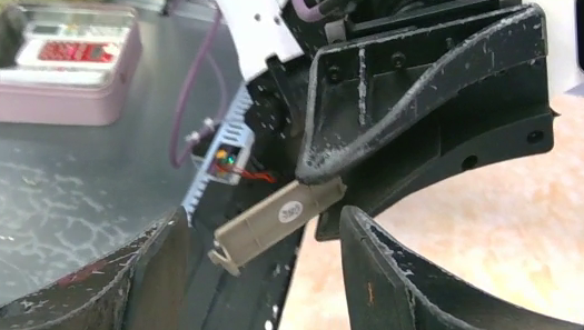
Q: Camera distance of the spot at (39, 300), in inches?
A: 3.1
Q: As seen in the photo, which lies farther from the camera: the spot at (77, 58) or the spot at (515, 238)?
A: spot at (77, 58)
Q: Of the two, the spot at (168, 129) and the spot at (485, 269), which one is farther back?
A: spot at (168, 129)
